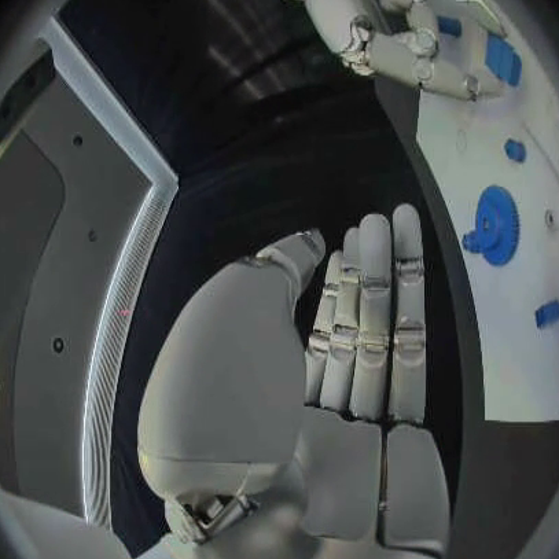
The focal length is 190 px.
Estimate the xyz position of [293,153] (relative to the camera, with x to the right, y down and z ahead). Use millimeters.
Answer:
(75, -573, 968)

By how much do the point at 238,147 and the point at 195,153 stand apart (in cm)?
37.8

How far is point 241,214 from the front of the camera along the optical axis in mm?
939

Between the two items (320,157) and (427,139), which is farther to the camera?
(320,157)

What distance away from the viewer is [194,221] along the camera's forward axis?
112.1cm

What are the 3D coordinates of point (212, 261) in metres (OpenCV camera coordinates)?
(-0.335, -0.074, 0.894)

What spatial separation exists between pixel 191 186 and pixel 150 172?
39.4 cm

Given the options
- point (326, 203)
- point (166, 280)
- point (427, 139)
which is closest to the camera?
point (427, 139)

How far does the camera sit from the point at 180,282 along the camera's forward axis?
0.948 metres

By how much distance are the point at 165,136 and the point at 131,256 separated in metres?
0.791

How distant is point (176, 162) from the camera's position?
4.522 feet

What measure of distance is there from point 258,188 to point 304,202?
0.299 metres

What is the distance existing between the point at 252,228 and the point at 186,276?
42.6 centimetres

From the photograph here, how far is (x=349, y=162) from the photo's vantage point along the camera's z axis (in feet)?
2.524

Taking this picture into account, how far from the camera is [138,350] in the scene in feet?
2.973

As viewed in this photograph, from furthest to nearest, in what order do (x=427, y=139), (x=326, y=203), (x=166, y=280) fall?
(x=166, y=280)
(x=326, y=203)
(x=427, y=139)

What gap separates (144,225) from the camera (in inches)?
48.46

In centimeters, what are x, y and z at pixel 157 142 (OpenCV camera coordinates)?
(-100.4, -92.6, 120.6)

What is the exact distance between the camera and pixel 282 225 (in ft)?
2.615

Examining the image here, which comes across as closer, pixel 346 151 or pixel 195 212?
pixel 346 151

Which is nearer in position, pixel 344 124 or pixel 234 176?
pixel 344 124

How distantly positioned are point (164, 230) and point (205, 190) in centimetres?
43.4

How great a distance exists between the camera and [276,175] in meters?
0.949
